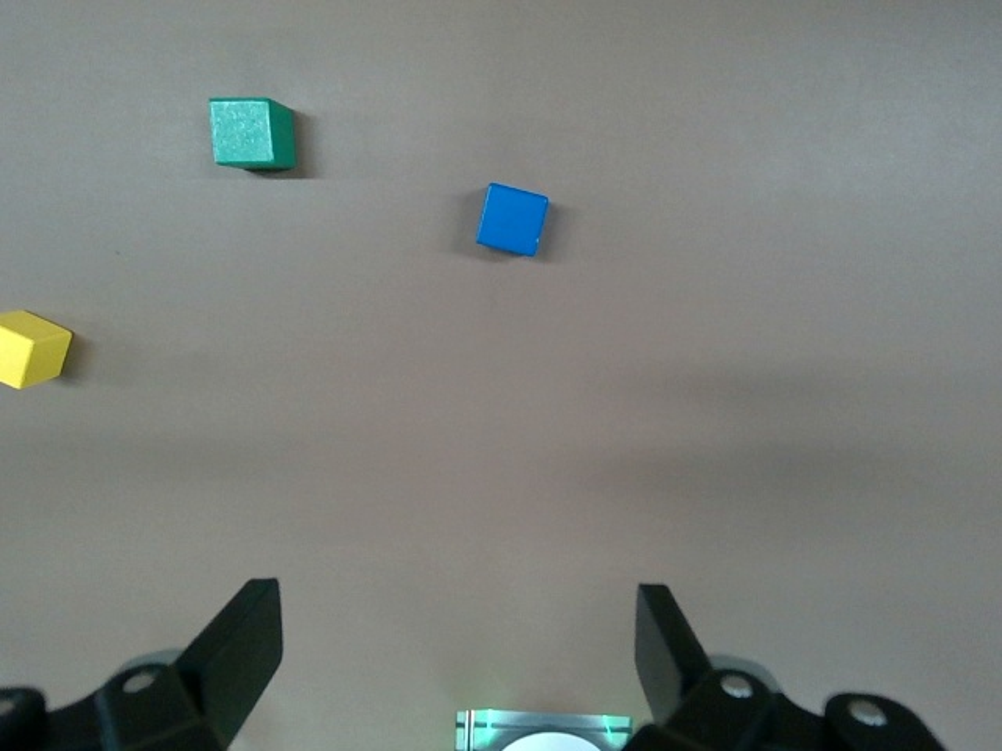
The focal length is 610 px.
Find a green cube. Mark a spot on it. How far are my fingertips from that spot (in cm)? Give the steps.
Where the fingertips would meet: at (465, 598), depth ~ 16.4 cm
Green cube: at (252, 129), depth ~ 47.4 cm
Forward = object depth - fingertip depth = 47.4 - 16.4 = 31.0 cm
Right of the fingertips ~ -18.8 cm
Down from the fingertips ~ -25.6 cm
Total distance = sqrt(forward**2 + right**2 + down**2) = sqrt(31.0**2 + (-18.8)**2 + (-25.6)**2) = 44.4 cm
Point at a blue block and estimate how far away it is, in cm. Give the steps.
Pixel: (512, 218)
Edges: (482, 212), (542, 227)
Size in pixels = sqrt((542 - 482)**2 + (227 - 212)**2) = 62 px
Real size ~ 5.0 cm
Depth = focal length * real size / size in pixels = 610 * 5.0 / 62 = 49.2 cm
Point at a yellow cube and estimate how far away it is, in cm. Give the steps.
Pixel: (33, 343)
Edges: (36, 316), (36, 384)
Size in pixels = 384 - 316 = 68 px
Real size ~ 6.3 cm
Depth = focal length * real size / size in pixels = 610 * 6.3 / 68 = 56.5 cm
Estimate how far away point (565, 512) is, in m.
0.613
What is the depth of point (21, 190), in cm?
53.5
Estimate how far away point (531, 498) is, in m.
0.609
